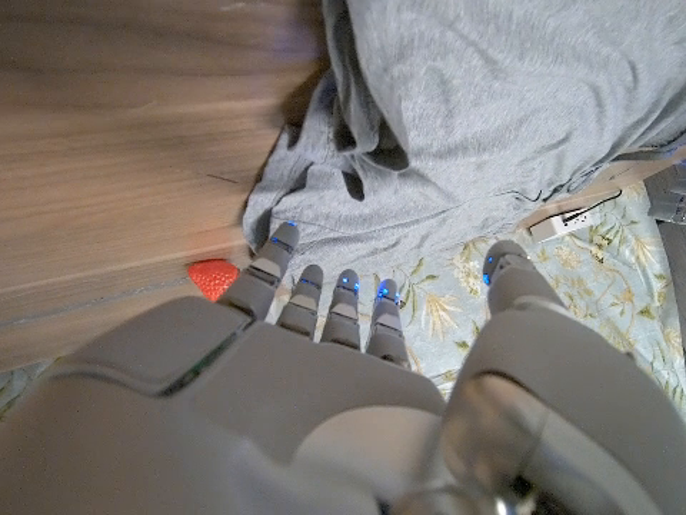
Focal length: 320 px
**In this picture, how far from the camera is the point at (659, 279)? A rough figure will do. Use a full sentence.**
The camera's distance to the point at (659, 279) comes out to 87 centimeters.

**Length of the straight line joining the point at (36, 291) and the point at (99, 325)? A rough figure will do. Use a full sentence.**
A straight line from the point at (36, 291) to the point at (99, 325) would be 18 centimeters long.

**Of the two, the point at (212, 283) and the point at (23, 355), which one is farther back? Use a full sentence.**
Of the two, the point at (212, 283) and the point at (23, 355), the farther is the point at (23, 355).

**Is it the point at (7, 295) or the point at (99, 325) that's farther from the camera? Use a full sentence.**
Seen from the camera, of the point at (7, 295) and the point at (99, 325) the further one is the point at (99, 325).

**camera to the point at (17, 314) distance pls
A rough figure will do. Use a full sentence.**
The point at (17, 314) sits 33 centimeters from the camera.

